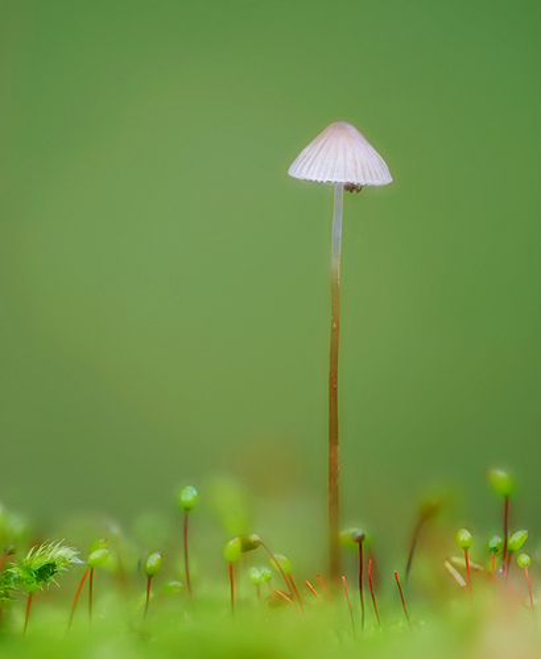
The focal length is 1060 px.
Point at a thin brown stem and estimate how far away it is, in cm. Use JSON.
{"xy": [333, 393], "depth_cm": 12.4}
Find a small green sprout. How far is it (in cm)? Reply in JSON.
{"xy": [186, 506], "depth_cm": 11.6}
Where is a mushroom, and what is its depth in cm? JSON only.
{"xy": [351, 177], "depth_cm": 11.8}
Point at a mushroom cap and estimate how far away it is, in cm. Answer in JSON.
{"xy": [341, 158], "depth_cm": 11.8}
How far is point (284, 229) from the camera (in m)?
0.14
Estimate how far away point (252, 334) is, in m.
0.14
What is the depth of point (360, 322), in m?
0.14
